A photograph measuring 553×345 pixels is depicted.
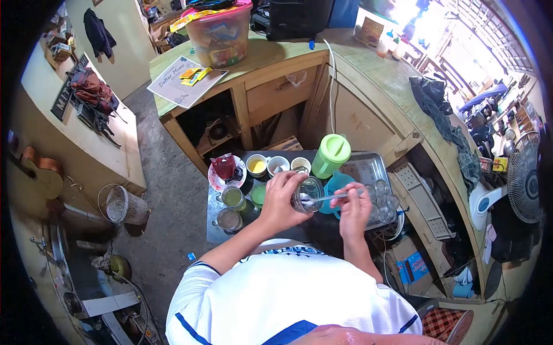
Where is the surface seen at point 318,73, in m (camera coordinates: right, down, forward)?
(0.204, -0.503, 0.828)

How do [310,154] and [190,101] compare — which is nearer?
[190,101]

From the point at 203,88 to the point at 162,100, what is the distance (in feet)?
0.56

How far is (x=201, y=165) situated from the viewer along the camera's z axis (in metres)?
0.83

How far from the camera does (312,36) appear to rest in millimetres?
719

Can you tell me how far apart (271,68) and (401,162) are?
759 mm

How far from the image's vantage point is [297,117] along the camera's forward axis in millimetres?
1317

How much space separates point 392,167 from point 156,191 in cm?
196.2

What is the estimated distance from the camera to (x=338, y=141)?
0.59 meters

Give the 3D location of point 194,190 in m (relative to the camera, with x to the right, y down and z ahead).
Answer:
(-0.787, 0.202, 1.499)

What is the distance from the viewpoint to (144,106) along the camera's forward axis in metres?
2.10

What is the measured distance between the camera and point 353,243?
32.6 centimetres

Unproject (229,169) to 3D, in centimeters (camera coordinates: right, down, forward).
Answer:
(-20.9, 0.6, 71.2)

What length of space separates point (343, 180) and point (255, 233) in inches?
13.62

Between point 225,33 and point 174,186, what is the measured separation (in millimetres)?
1465

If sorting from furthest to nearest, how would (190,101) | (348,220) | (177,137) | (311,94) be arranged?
(311,94)
(177,137)
(190,101)
(348,220)

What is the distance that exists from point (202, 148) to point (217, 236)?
437mm

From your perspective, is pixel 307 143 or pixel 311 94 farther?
pixel 307 143

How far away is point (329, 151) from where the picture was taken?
0.58 metres

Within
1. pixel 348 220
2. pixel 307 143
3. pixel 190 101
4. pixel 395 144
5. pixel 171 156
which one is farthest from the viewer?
pixel 171 156

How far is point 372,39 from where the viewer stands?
0.71 meters

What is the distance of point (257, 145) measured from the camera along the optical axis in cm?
105.6
